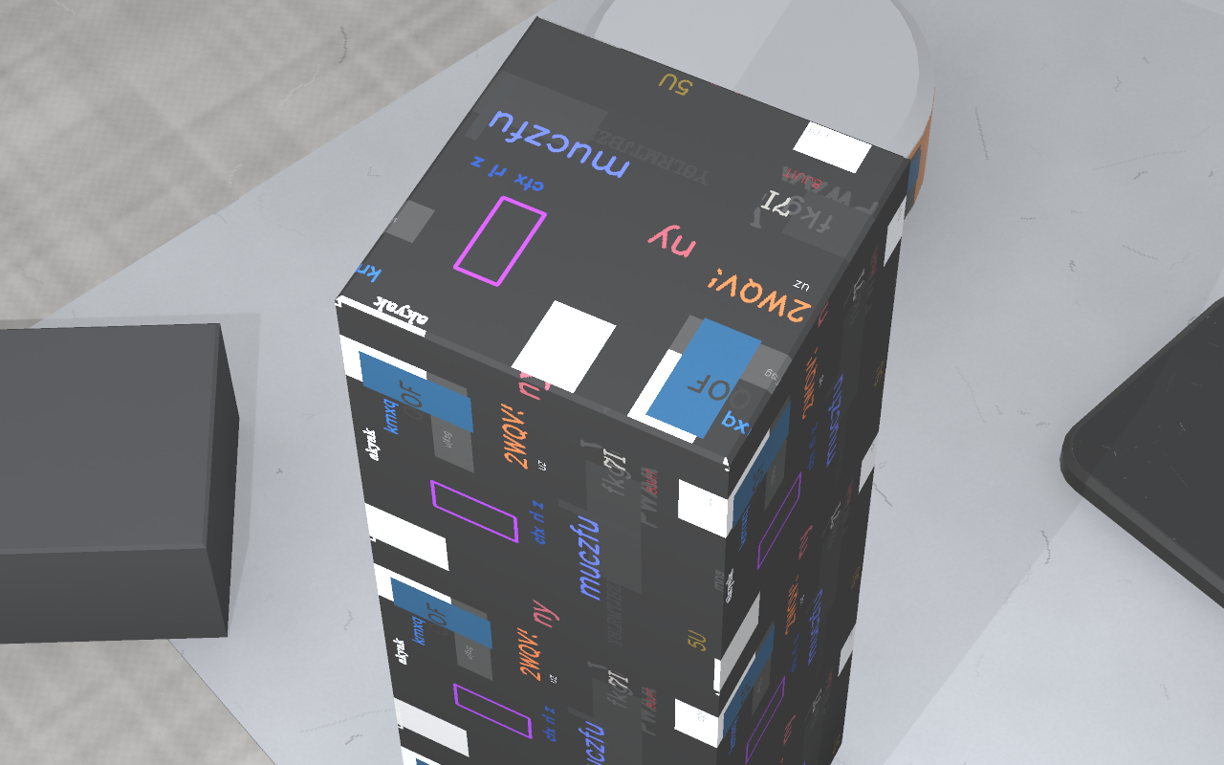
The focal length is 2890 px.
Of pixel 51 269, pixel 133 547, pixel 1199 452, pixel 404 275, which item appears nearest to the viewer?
pixel 404 275

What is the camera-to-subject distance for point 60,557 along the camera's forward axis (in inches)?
23.55

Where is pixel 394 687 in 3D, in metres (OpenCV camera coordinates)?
(-0.040, 0.056, 0.535)

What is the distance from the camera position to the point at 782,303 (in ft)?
1.427

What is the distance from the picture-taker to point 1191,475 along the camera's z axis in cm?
64.0

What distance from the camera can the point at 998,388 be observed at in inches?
26.13

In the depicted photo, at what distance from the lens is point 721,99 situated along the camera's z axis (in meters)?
0.458

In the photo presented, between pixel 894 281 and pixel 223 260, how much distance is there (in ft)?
0.829

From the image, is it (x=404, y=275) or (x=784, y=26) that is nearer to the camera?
(x=404, y=275)

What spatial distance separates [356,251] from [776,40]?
0.366 ft

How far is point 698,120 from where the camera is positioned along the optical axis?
0.456m

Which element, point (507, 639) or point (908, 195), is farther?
point (908, 195)

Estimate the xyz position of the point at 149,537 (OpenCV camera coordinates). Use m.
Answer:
(-0.096, 0.032, 0.598)

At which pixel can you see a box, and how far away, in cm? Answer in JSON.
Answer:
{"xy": [623, 418], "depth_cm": 42.4}

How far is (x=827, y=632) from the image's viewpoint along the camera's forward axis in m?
0.545

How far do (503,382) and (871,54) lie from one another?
268mm

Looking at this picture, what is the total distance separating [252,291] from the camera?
682mm

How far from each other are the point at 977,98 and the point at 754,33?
67 mm
